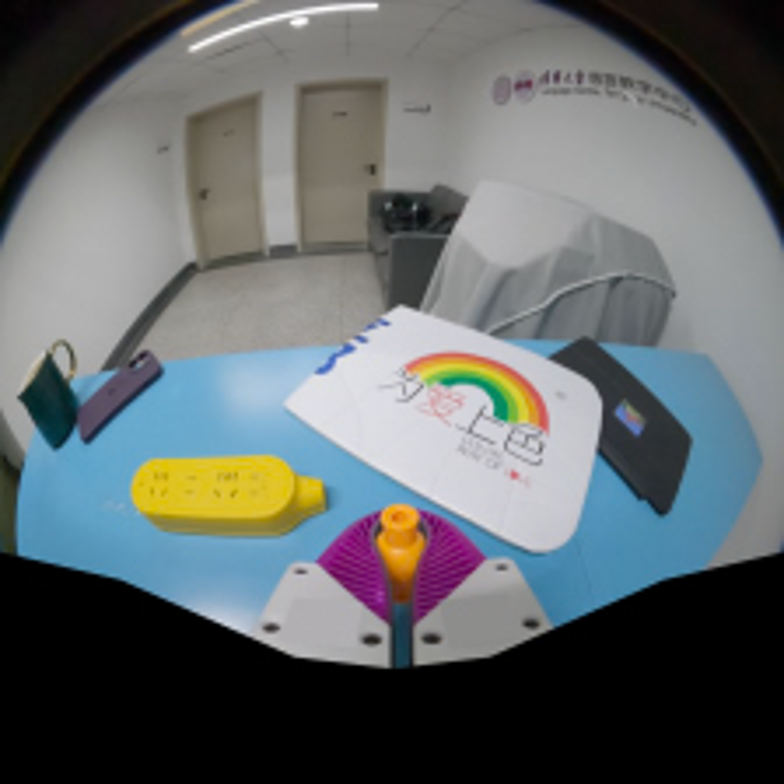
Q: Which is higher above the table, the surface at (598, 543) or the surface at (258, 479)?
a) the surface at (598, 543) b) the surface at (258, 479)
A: b)
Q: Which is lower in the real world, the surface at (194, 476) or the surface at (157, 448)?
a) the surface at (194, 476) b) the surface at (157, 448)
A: b)
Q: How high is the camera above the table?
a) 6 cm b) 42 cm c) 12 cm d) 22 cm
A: d)
